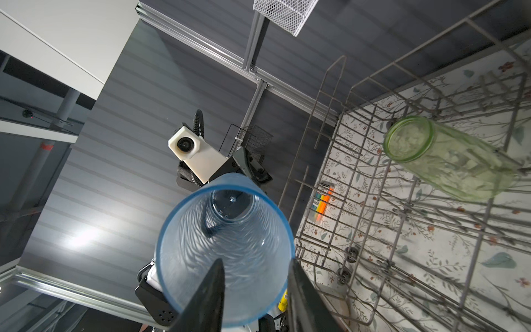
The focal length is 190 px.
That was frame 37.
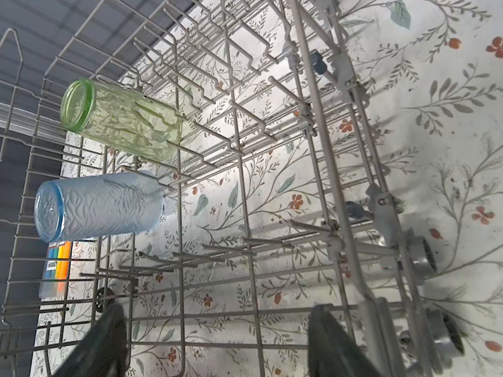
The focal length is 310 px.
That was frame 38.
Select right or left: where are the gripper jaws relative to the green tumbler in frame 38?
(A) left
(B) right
(B) right
